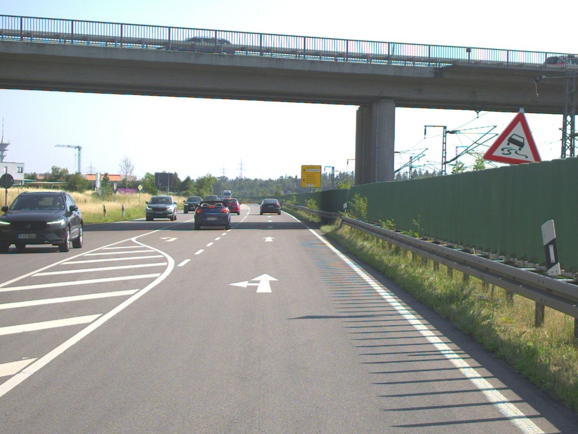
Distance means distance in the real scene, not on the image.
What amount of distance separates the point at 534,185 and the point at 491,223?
11.0 ft

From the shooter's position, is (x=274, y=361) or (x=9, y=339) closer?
(x=274, y=361)

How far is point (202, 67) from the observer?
6376cm

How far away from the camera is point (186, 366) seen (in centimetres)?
1158

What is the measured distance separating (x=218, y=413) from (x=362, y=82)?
193 ft

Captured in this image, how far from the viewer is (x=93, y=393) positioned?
10.0 metres

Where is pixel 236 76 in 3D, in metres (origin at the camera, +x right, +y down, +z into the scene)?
(-2.56, -6.81, 64.49)

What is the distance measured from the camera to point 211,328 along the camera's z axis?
49.3ft

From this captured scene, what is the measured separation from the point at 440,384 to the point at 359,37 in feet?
181

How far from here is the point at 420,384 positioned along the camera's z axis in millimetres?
10697

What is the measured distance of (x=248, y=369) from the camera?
1150 centimetres

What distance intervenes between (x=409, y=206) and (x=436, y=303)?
14.2 meters

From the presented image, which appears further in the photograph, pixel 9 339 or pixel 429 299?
pixel 429 299

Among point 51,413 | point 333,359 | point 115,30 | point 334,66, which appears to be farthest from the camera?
point 334,66

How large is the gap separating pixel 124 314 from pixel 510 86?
185ft

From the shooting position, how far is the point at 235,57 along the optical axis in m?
62.4

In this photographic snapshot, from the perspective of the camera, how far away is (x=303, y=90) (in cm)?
6726

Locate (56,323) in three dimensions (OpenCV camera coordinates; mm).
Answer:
(-2729, 1238, 15440)

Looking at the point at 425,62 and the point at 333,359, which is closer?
the point at 333,359

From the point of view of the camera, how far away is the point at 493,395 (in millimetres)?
10069

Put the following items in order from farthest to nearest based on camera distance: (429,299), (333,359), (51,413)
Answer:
(429,299) → (333,359) → (51,413)

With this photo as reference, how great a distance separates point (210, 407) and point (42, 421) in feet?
4.13

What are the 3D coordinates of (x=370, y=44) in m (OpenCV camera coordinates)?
(4.04, -8.46, 65.17)
